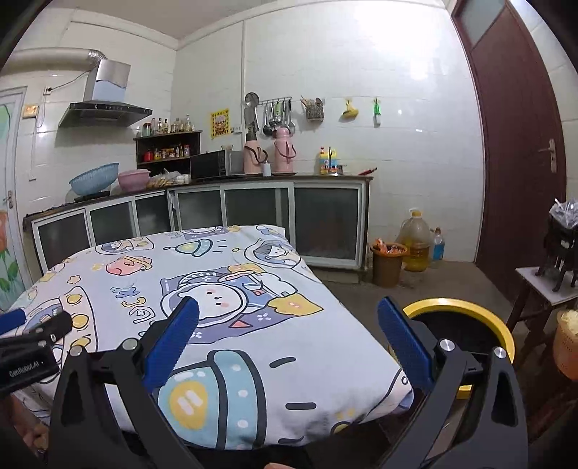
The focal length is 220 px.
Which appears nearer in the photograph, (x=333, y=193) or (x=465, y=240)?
(x=333, y=193)

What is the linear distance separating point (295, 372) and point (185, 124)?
9.010 ft

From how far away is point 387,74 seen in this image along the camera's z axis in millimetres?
1464

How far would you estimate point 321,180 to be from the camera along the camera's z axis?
4.578 ft

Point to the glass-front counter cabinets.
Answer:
[252, 206]

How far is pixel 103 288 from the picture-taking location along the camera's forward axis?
374mm

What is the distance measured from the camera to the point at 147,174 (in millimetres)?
1759

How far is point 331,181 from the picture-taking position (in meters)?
1.379

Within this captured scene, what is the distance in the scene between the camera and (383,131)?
5.386 feet

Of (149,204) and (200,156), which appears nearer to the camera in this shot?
(149,204)

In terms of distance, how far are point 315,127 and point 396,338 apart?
6.633ft

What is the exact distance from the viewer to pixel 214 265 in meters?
0.535

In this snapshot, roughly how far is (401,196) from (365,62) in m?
1.298

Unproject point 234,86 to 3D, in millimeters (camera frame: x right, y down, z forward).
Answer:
(-583, -1593, 1952)

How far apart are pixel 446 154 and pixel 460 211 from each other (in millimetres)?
527

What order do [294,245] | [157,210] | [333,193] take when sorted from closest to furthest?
1. [333,193]
2. [294,245]
3. [157,210]

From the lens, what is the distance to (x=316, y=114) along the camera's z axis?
68.14 inches

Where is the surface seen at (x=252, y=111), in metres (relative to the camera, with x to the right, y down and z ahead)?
(-0.369, -1.231, 1.956)
